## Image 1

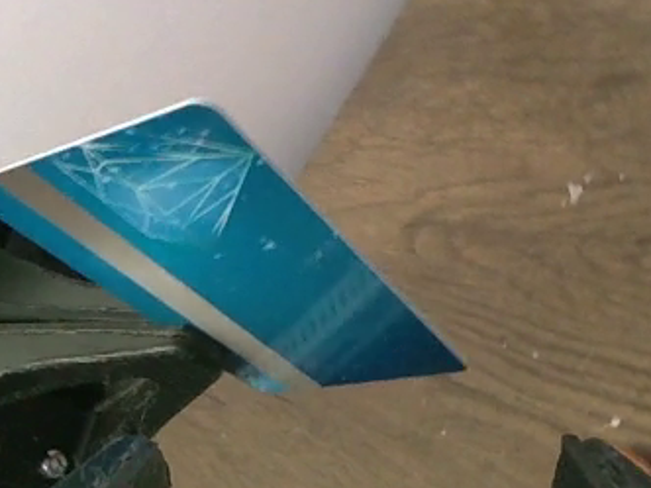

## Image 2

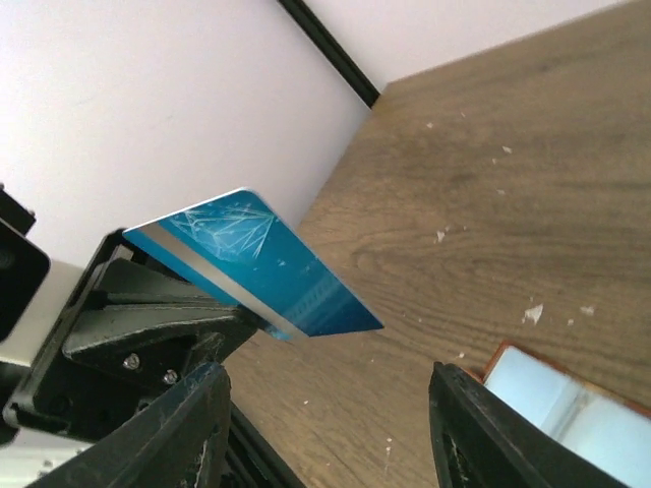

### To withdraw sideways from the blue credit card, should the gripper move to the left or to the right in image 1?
right

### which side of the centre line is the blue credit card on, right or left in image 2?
left

